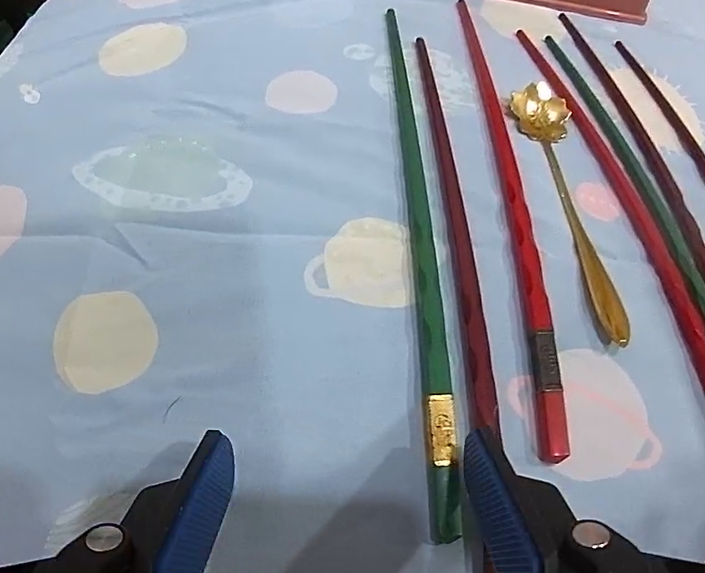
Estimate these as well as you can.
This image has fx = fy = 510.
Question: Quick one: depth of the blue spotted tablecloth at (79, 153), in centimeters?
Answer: About 17.9 centimeters

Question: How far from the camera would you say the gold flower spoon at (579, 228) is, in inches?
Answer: About 6.8 inches

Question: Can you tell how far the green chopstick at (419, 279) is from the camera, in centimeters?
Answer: About 15.7 centimeters

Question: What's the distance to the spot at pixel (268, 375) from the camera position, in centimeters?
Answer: About 14.0 centimeters

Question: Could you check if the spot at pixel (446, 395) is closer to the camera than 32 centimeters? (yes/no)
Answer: Yes

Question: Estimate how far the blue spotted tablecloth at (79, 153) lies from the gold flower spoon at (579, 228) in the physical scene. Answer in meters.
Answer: About 0.194 meters

